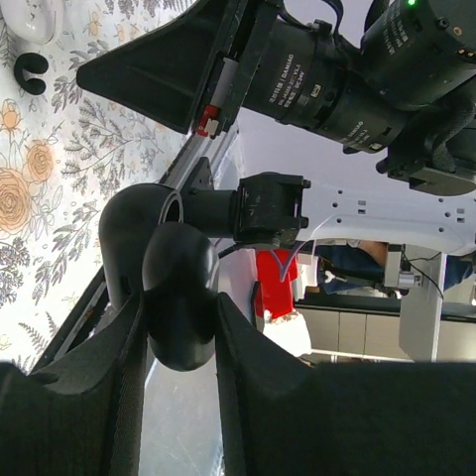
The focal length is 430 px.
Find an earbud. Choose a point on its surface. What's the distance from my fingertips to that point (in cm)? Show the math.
Where the fingertips would meet: pixel (184, 296), depth ≈ 14.9 cm
Earbud: pixel (32, 63), depth ≈ 28.1 cm
Ahead = object depth − fingertip depth = 28.1 − 14.9 = 13.2 cm
Right of the fingertips ≈ -10.3 cm
Down from the fingertips ≈ -13.7 cm
Straight-line distance = √(ahead² + right² + down²) = √(13.2² + (-10.3)² + (-13.7)²) = 21.6 cm
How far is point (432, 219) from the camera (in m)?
0.454
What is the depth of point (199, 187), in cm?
59.5
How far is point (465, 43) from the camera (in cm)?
19.0
